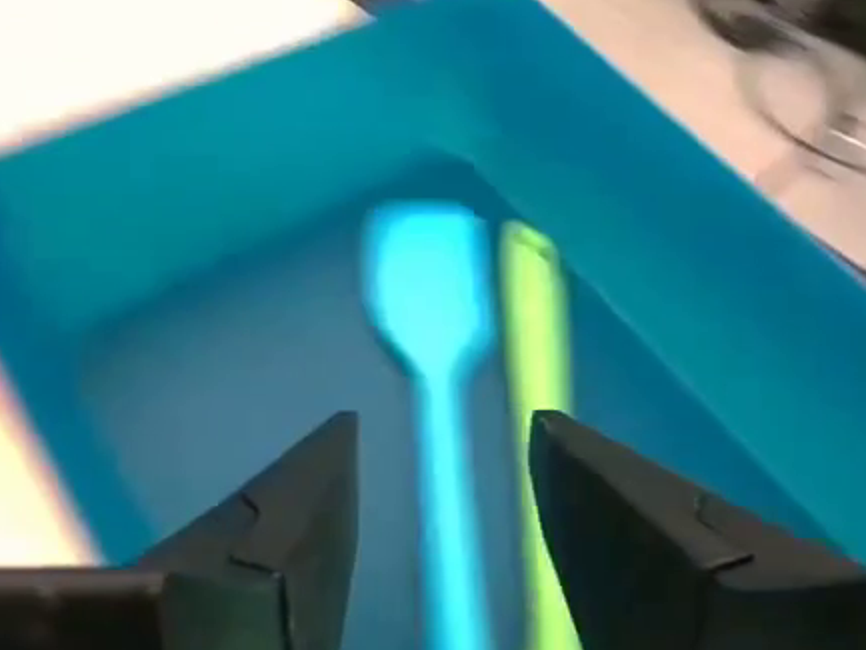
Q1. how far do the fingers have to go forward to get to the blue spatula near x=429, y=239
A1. About 141 mm

